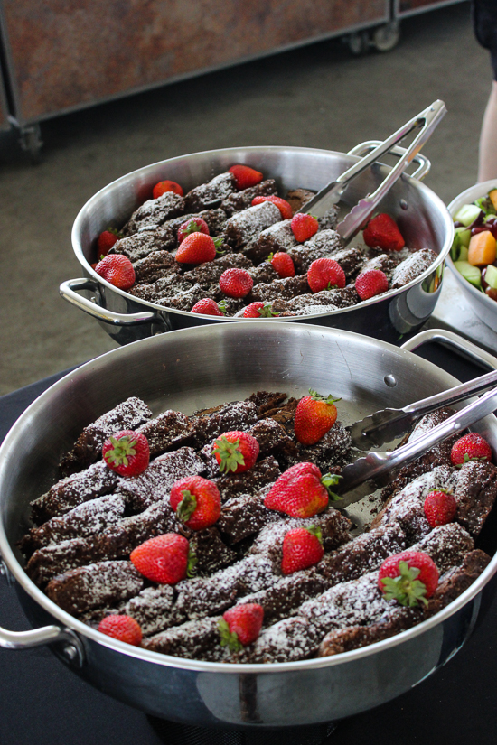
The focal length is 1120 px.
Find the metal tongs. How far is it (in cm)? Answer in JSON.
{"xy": [365, 162], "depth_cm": 111.7}
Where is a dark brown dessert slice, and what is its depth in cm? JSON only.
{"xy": [408, 614], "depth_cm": 72.6}
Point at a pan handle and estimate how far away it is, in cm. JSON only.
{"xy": [98, 310], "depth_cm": 93.0}
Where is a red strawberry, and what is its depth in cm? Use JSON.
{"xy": [301, 491], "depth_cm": 79.9}
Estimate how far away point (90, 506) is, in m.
0.80
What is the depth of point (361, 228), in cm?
112.3
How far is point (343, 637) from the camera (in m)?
0.72
